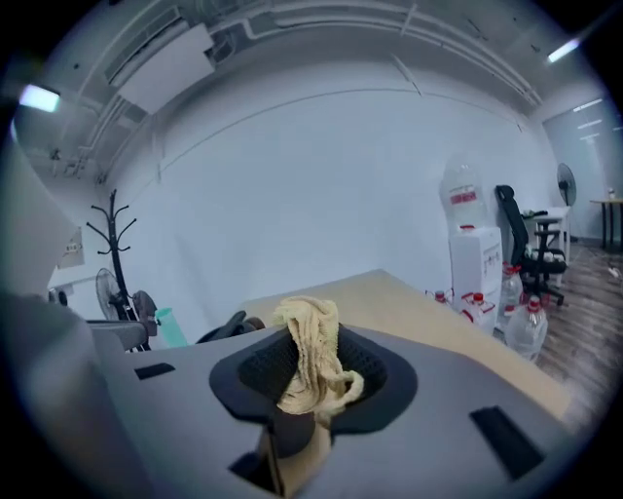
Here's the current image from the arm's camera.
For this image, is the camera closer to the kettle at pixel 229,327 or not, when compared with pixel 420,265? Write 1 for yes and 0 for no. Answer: 1
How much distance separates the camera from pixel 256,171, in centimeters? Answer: 101.7 centimeters
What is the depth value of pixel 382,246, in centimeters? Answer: 100.1 centimeters
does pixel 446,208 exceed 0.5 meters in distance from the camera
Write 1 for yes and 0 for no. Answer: 1
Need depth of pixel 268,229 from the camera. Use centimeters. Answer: 104.3 centimeters
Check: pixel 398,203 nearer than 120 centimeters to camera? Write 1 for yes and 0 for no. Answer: 1
